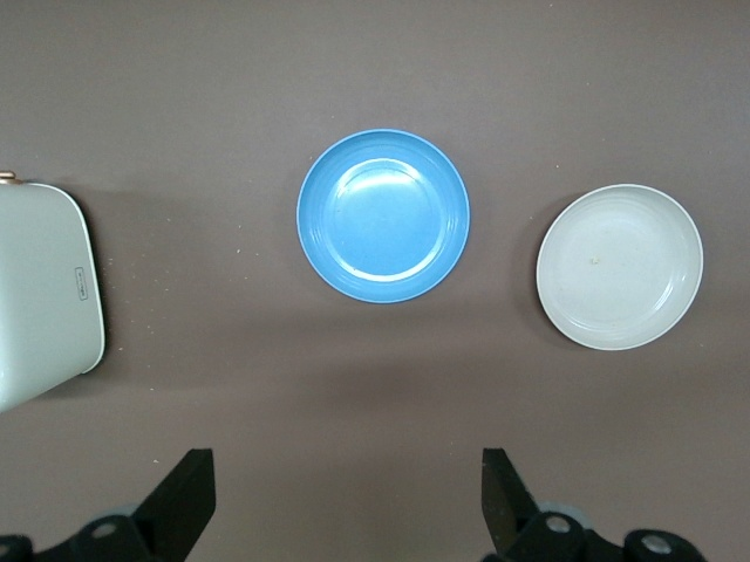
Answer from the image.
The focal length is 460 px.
estimated width of the blue plate near (383, 199): 7.8 inches
